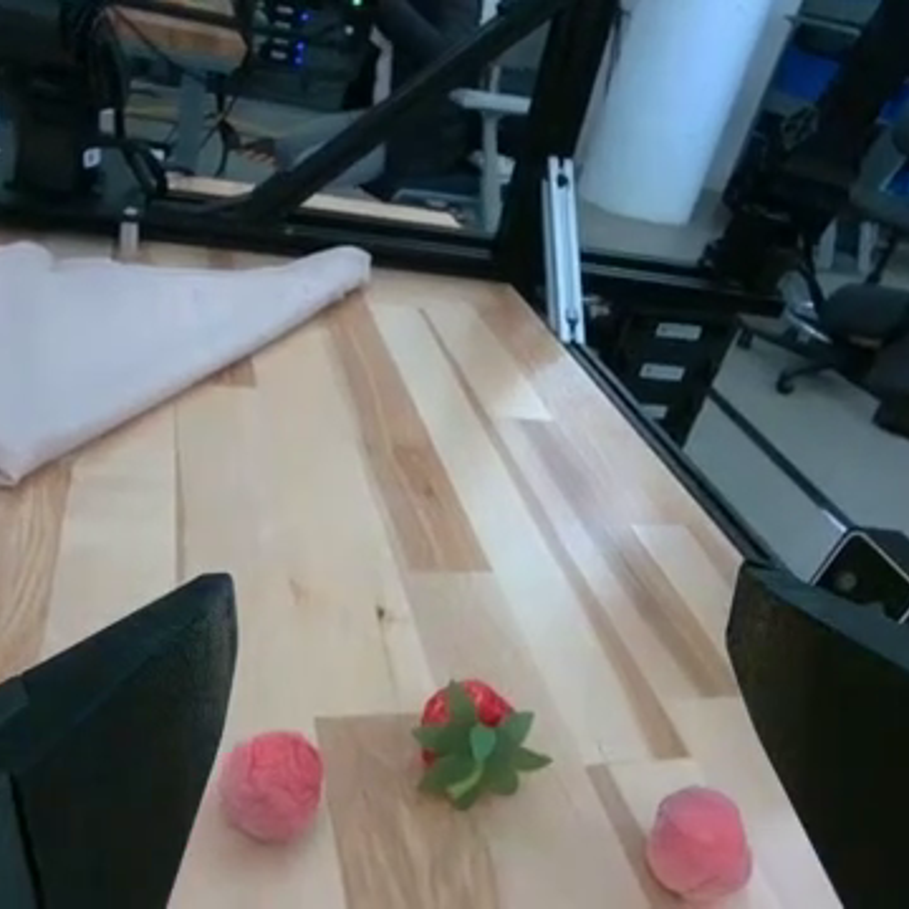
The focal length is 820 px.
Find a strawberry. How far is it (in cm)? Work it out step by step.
Location: (468, 741)
Edge pixels: (453, 680), (491, 795)
Span in pixels = √((491 - 453)² + (795 - 680)²) = 121 px
True span ≈ 3.7 cm
Depth = focal length · true span / span in pixels = 820 · 3.7 / 121 = 25.1 cm
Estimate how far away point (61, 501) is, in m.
0.34
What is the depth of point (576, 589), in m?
0.36
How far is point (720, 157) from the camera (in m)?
5.11
